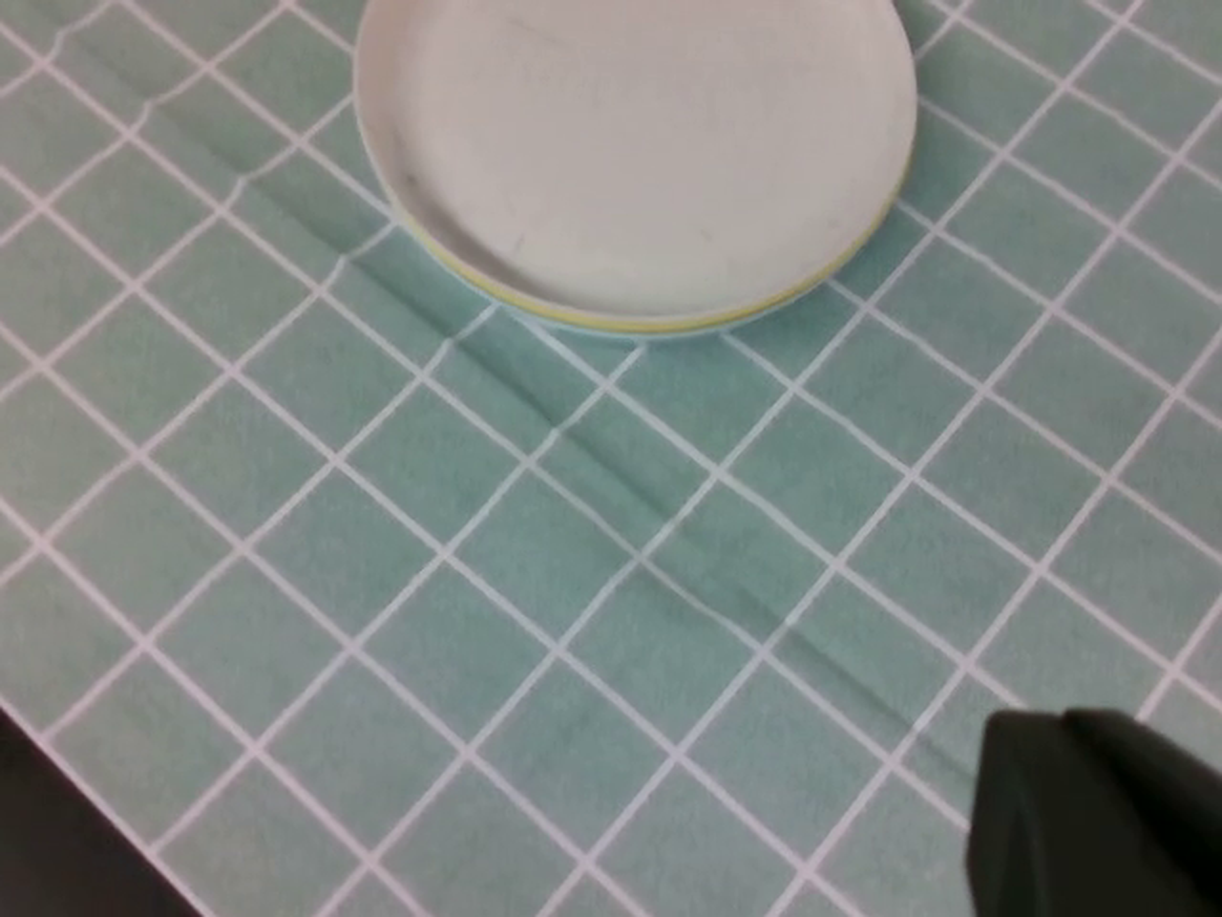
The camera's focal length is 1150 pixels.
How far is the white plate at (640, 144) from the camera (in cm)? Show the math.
Physical size ≈ 18.7 cm
Edges: (373, 167), (907, 167)
Size in pixels = 907 - 373 = 534 px
Depth = focal length × physical size / size in pixels = 1150 × 18.7 / 534 = 40.3 cm
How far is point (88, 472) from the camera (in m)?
0.38
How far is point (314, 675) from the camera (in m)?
0.35
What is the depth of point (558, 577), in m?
0.37
